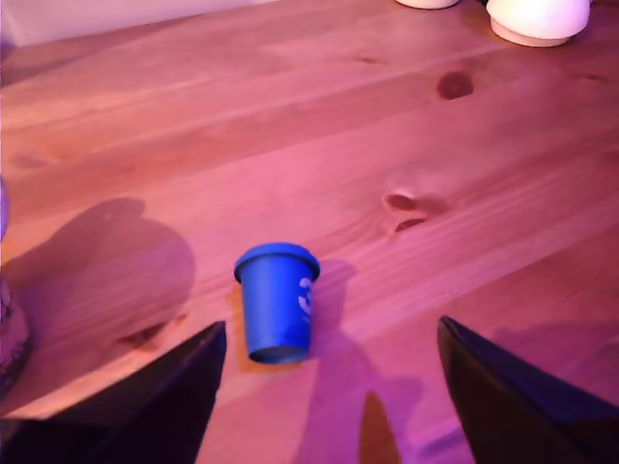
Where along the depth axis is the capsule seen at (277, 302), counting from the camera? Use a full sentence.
The distance between the lens and the capsule seen at (277, 302) is 17.0 centimetres.

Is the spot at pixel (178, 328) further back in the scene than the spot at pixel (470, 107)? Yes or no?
no

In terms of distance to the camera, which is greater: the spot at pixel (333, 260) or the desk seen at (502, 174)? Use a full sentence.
From the camera's viewpoint, the farther of the spot at pixel (333, 260) and the desk seen at (502, 174) is the desk seen at (502, 174).

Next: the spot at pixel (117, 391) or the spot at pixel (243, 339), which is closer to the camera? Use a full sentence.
In this photo, of the spot at pixel (117, 391) and the spot at pixel (243, 339), the one closer to the camera is the spot at pixel (117, 391).

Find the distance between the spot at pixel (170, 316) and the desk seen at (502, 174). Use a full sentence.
The Euclidean distance from the spot at pixel (170, 316) to the desk seen at (502, 174) measures 20.3 centimetres.

